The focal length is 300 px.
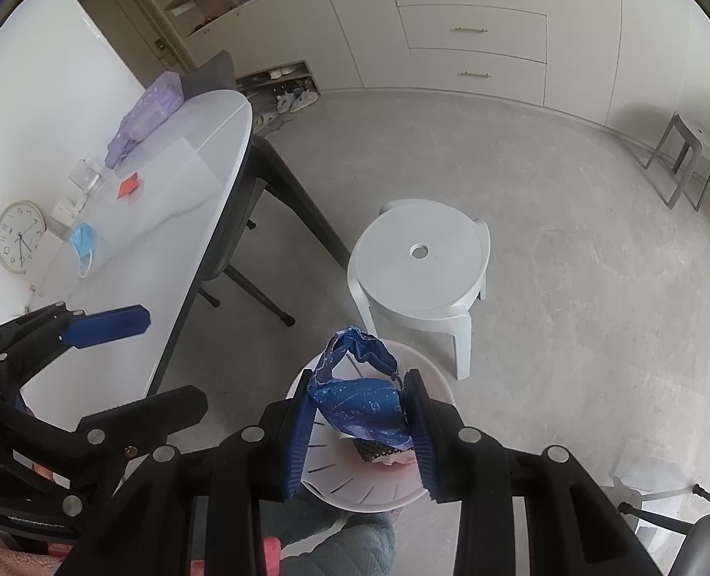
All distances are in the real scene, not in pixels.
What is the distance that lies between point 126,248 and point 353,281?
1.408 ft

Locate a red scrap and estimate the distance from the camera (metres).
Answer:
(129, 186), 0.476 metres

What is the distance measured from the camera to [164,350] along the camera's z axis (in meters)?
0.257

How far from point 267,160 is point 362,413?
66.0 centimetres

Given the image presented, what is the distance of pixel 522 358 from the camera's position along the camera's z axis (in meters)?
0.807

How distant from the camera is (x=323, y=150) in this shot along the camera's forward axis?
1586mm

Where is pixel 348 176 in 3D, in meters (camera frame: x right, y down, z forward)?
(-0.034, -0.545, 1.410)

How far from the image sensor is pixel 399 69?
1.517 meters

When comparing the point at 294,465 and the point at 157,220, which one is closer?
the point at 294,465

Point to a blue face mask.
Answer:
(85, 242)

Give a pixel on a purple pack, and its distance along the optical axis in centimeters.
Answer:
(147, 115), 64.1 centimeters

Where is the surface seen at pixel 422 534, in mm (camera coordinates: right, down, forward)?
(197, 719, 648)

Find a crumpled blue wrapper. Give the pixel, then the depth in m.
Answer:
(359, 401), 0.098 m

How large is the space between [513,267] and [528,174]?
51.2cm

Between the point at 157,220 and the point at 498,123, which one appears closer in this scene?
the point at 157,220

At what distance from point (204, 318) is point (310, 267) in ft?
1.846

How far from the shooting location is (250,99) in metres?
2.287

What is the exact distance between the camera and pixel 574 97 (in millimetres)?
1061

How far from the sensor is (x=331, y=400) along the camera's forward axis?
10.0 cm

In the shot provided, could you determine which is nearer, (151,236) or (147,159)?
(151,236)

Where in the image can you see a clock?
[19, 236]

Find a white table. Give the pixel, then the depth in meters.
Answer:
[163,187], 0.422 meters

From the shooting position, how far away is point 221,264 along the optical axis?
0.772 metres
